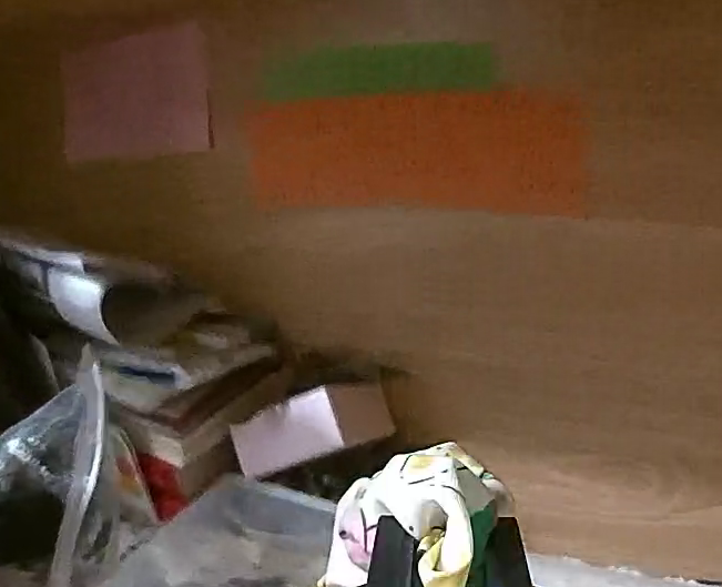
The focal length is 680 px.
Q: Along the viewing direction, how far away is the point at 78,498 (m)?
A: Approximately 0.175 m
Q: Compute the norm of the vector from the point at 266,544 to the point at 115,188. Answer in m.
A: Approximately 0.284 m
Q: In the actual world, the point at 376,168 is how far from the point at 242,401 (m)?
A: Approximately 0.153 m
